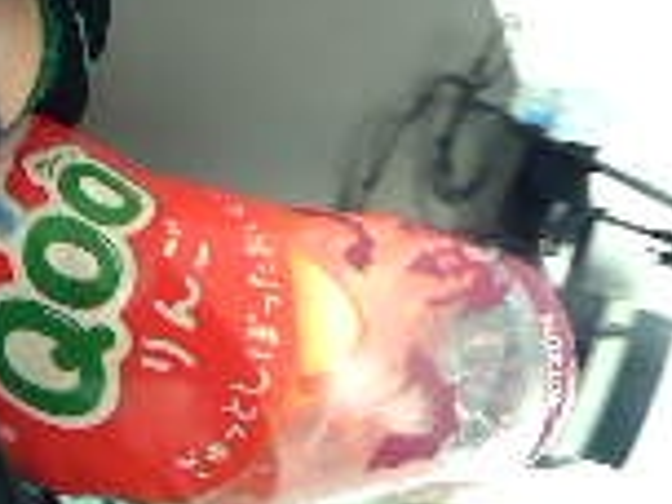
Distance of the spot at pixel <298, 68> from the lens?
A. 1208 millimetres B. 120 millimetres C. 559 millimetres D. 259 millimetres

D. 259 millimetres

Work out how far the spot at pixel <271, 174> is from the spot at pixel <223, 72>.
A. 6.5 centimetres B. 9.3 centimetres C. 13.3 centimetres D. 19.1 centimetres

B. 9.3 centimetres

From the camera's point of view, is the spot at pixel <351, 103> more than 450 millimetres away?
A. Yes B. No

B. No

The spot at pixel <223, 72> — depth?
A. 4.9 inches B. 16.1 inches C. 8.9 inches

C. 8.9 inches

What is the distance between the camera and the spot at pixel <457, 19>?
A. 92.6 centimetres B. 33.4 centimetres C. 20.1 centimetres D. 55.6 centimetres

B. 33.4 centimetres

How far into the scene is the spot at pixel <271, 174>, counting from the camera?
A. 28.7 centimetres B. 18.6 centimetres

A. 28.7 centimetres

